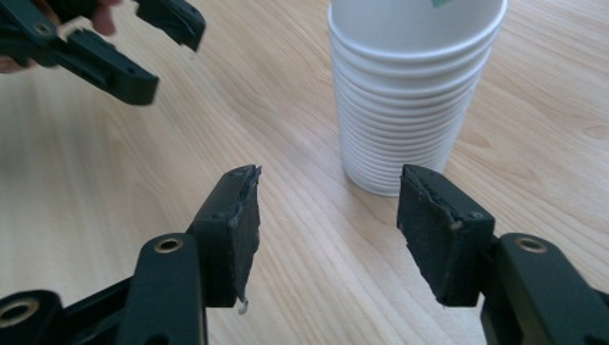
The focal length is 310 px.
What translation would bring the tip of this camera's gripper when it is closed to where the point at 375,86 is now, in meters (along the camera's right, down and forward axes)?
(0.022, -0.045, 0.021)

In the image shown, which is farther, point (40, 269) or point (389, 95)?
point (40, 269)

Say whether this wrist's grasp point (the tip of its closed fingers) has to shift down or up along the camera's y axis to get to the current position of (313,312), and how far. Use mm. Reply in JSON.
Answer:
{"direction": "down", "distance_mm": 72}

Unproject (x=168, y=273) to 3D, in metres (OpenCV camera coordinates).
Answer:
(-0.027, 0.020, 0.061)

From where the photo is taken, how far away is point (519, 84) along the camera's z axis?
0.241 metres

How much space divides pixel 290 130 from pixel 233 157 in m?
0.051

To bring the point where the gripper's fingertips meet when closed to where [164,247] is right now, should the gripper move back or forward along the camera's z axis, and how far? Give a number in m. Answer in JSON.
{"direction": "back", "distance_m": 0.042}

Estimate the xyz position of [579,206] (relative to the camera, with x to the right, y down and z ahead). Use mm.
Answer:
(167, 20, 186)

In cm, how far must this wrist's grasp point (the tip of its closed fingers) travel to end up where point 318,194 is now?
10.7

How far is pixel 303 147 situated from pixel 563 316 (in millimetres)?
201

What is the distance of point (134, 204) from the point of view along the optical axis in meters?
0.240

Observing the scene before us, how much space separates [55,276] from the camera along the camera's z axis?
21.9 centimetres

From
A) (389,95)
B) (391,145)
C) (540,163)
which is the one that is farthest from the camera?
(540,163)

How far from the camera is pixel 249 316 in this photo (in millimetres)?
184

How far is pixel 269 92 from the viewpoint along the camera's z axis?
0.920 ft

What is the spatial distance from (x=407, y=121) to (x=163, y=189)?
19.0 cm

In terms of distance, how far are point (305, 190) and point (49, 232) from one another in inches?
7.93

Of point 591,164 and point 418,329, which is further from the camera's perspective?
point 591,164

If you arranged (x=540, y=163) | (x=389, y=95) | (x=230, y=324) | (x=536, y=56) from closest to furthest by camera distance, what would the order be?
(x=389, y=95), (x=230, y=324), (x=540, y=163), (x=536, y=56)

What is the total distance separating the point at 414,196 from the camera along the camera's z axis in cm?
9.1

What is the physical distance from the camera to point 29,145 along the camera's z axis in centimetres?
29.5

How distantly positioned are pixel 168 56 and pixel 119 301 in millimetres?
326

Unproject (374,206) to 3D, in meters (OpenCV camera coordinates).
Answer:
(0.047, 0.022, 0.207)

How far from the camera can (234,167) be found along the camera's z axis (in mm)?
243

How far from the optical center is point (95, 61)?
13.6 cm

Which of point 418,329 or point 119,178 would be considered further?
point 119,178

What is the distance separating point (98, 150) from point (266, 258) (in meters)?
0.193
